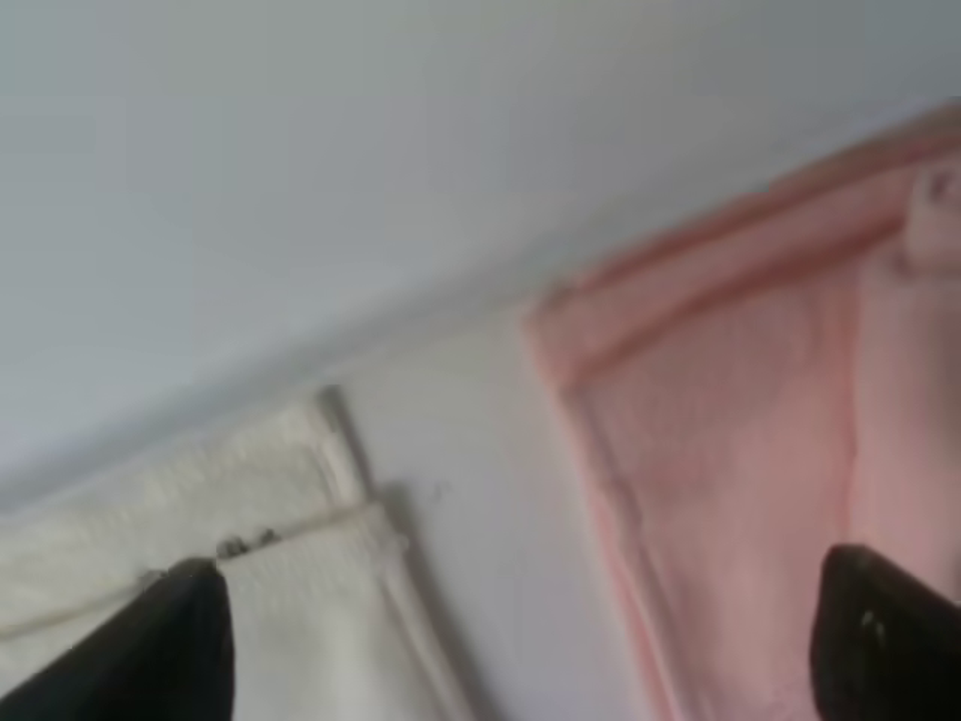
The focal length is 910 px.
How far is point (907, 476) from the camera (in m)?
0.194
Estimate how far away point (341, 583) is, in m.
0.184
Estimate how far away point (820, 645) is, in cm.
12.1
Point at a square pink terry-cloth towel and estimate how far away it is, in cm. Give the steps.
Location: (695, 359)
Opposite edges: (533, 343), (855, 425)
Span in the image = √((855 - 533)² + (425 - 343)²) = 332 px
Physical span ≈ 7.0 cm
Distance = focal length × physical span / span in the image = 910 × 7.0 / 332 = 19.2 cm
